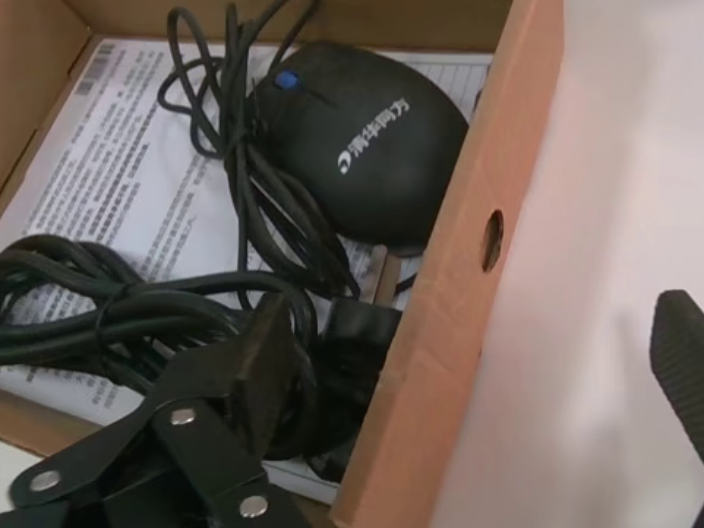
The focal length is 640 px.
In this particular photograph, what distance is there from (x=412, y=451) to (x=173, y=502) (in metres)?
0.07

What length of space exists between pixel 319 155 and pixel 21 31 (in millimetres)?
173

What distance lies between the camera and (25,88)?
0.972 feet

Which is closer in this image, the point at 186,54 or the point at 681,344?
the point at 681,344

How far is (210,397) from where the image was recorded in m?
0.11

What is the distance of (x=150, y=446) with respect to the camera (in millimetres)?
109

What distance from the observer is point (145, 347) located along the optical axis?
21.4cm

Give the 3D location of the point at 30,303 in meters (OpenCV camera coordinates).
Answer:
(-0.126, 0.016, 0.270)

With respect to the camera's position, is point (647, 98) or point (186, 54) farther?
point (186, 54)

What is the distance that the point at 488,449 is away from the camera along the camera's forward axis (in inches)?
7.14

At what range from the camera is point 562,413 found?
176 mm

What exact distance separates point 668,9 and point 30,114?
10.39 inches

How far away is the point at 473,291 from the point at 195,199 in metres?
0.13

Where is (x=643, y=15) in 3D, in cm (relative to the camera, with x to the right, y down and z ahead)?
(10.0, -8.6, 21.0)

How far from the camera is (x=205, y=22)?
0.28 meters

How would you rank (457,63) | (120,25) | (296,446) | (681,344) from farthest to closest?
(120,25)
(457,63)
(296,446)
(681,344)

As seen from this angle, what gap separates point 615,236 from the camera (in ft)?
0.61

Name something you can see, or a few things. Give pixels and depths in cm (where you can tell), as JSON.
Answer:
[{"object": "mouse", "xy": [363, 136], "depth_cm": 19.0}, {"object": "paper sheet", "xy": [129, 158], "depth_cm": 27.8}, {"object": "coiled cable", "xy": [94, 312]}]
